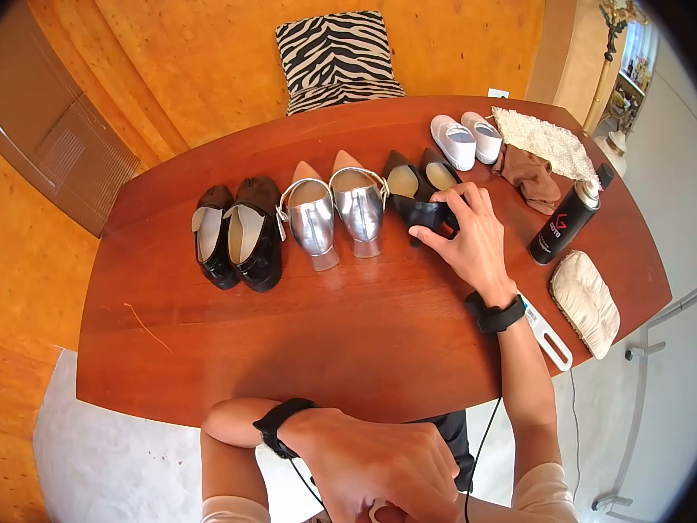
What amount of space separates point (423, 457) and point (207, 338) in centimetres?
41.1

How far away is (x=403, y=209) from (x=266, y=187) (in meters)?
0.280

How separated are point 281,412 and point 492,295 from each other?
269mm

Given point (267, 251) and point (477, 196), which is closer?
point (477, 196)

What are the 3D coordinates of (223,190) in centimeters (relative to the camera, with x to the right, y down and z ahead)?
(-27.0, -16.0, 52.8)

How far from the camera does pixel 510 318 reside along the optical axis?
0.921 ft

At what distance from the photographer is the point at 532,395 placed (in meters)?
0.250

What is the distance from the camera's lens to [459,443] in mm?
419

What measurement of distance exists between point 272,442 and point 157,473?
1.635m

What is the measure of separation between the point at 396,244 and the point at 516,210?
26.7 centimetres

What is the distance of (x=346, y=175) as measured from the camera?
0.481 metres

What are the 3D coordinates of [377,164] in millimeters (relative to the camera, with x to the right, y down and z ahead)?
(62, -198, 523)

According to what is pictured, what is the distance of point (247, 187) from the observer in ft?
1.633

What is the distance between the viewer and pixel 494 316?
0.975ft

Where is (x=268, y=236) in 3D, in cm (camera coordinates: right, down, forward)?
(-13.3, -4.3, 43.4)

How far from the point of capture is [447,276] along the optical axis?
41.2 centimetres

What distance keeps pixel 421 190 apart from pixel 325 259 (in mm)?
216

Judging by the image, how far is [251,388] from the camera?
0.366 metres

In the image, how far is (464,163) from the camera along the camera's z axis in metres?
0.487
